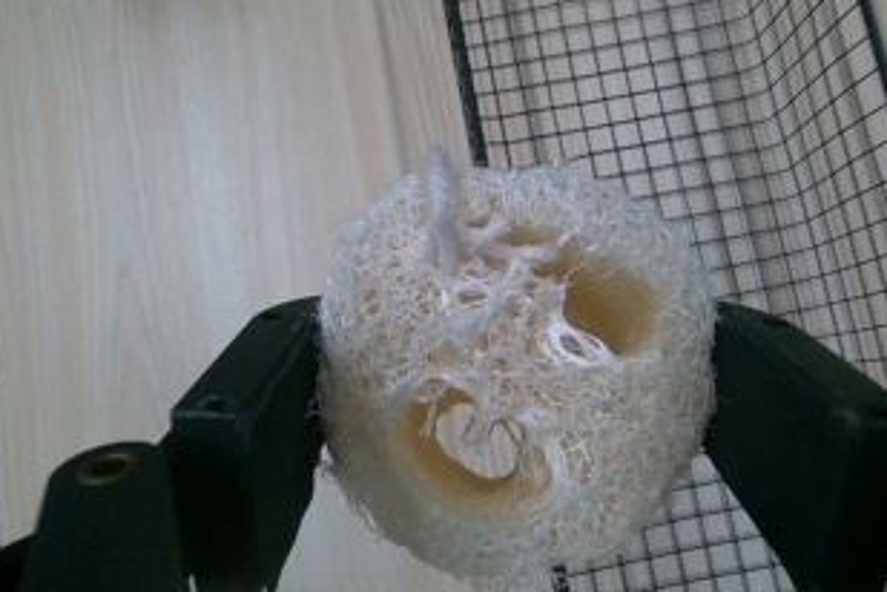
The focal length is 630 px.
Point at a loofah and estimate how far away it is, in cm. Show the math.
Location: (518, 314)
Edge pixels: (491, 580), (537, 168)
Apparent size = √((537 - 491)² + (580 - 168)²) = 415 px
Real size ≈ 5.2 cm
Distance from the camera = focal length × real size / apparent size = 630 × 5.2 / 415 = 7.9 cm
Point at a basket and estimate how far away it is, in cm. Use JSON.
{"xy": [670, 67], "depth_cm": 30.2}
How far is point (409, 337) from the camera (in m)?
0.075
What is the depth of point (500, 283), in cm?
7.5
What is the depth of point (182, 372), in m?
0.289
